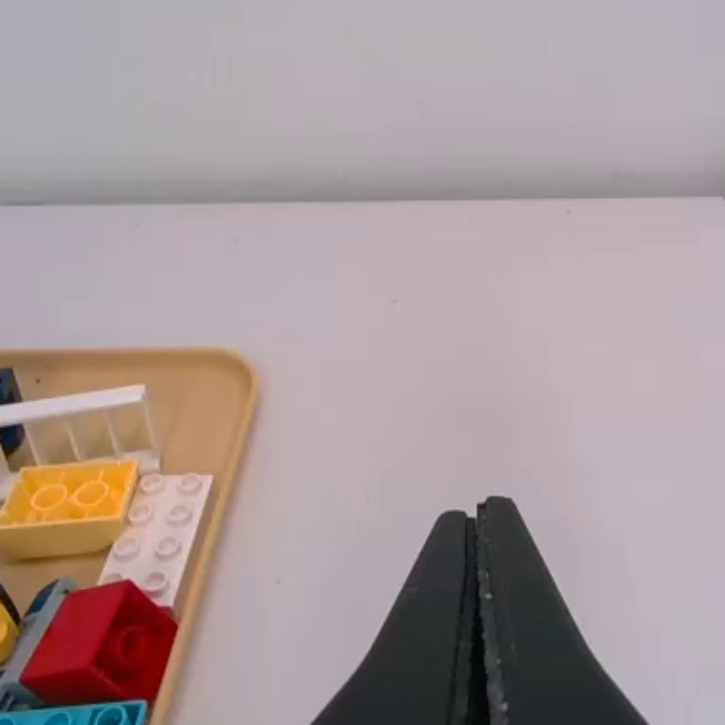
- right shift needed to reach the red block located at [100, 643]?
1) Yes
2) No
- 2
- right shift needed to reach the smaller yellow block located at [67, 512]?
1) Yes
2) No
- 2
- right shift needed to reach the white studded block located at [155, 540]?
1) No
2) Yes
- 1
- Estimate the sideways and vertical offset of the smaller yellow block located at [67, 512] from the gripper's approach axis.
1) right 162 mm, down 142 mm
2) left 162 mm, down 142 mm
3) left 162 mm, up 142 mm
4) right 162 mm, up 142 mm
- 2
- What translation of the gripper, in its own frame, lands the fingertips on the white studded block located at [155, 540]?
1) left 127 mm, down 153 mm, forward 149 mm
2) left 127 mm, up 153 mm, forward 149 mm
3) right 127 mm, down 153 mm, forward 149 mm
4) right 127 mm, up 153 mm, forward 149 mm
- 1
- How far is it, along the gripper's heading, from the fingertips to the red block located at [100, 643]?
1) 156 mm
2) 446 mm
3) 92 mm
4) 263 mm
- 3
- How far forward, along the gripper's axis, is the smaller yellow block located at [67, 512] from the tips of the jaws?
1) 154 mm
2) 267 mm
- 1
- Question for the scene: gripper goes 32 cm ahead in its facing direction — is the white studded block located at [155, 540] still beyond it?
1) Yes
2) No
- 2
